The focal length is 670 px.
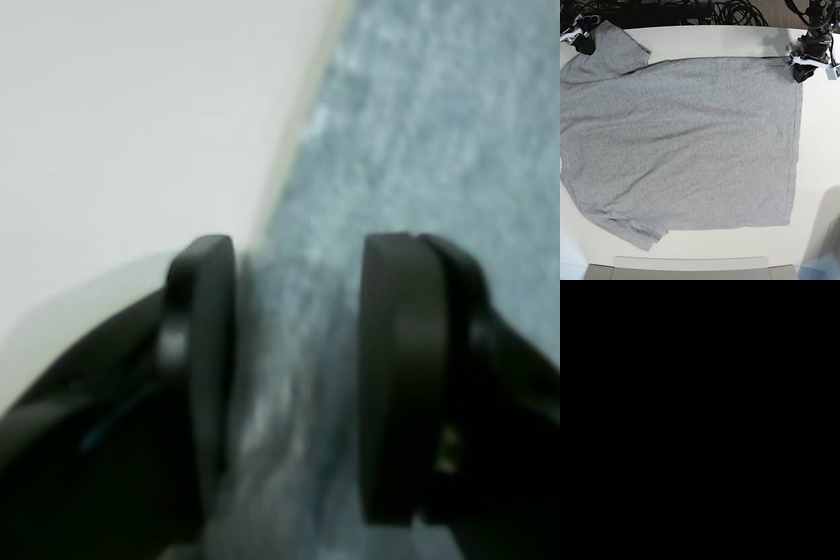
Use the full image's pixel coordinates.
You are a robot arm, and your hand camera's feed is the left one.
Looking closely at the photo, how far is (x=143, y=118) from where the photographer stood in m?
0.114

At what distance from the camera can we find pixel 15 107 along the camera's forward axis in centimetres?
10.7

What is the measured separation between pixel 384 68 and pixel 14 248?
0.075 metres

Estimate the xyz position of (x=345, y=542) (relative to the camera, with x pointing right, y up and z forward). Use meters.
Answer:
(0.012, -0.047, 0.117)

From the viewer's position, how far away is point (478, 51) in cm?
13.9

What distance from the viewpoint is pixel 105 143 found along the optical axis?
0.366 ft

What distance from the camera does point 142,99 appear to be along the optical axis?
114 millimetres

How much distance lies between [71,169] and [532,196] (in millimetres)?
93

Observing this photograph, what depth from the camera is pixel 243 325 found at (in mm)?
118

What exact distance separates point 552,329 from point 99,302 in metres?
0.094

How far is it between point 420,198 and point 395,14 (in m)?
0.036

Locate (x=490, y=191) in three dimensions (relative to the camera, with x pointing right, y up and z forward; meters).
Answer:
(0.044, 0.018, 0.138)

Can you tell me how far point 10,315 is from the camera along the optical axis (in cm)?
10.5

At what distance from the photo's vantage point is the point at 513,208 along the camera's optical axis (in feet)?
0.460

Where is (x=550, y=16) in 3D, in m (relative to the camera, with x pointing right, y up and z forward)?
(0.059, 0.057, 0.146)

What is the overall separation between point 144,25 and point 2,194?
36 millimetres

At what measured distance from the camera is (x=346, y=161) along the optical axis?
12.7 cm
